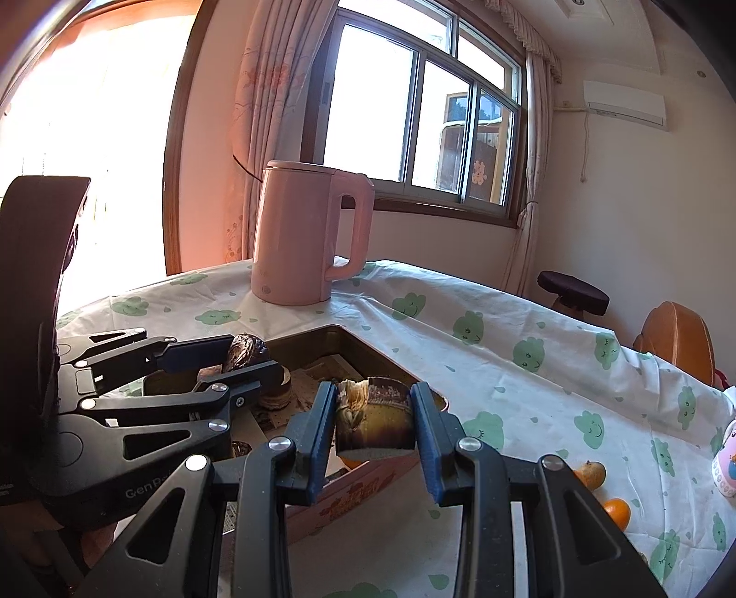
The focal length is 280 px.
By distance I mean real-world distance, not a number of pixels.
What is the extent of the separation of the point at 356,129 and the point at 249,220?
0.71 meters

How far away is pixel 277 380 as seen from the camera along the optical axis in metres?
0.15

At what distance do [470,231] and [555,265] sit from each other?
0.97 metres

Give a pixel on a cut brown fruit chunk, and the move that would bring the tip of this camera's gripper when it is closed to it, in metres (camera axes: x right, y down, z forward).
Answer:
(373, 421), offset (0.000, 0.001, -0.033)

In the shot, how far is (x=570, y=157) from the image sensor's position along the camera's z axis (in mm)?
1671

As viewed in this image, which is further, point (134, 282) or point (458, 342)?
point (134, 282)

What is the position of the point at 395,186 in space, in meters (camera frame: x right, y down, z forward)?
(0.129, -0.682, 1.369)

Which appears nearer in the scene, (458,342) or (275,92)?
(458,342)

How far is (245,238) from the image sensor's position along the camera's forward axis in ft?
2.95

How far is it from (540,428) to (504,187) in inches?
87.39

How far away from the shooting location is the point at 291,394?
0.764ft

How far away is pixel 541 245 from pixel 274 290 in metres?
2.40

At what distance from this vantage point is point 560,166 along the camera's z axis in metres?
1.76

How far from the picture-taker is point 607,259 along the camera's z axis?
1654 millimetres

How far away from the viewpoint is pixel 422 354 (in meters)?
0.33

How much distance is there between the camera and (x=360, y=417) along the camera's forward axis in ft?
0.32

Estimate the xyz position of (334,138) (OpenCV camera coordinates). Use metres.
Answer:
(-0.169, -0.816, 1.096)
